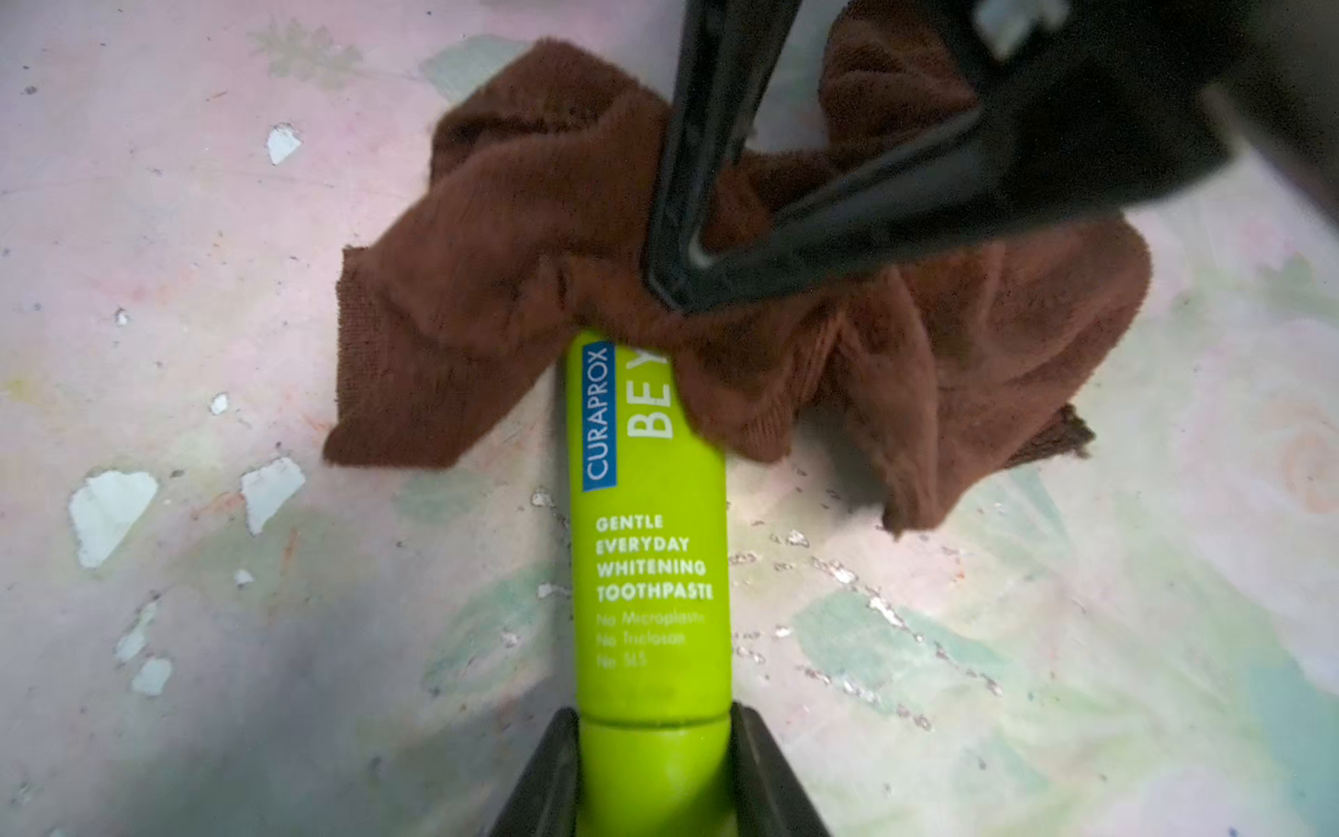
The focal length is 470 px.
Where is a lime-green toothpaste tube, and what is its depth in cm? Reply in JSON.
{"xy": [648, 475], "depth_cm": 8.9}
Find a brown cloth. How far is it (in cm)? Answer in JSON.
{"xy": [950, 350], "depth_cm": 10.0}
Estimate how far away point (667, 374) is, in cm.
9.4
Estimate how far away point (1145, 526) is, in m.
0.115
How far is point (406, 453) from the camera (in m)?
0.107
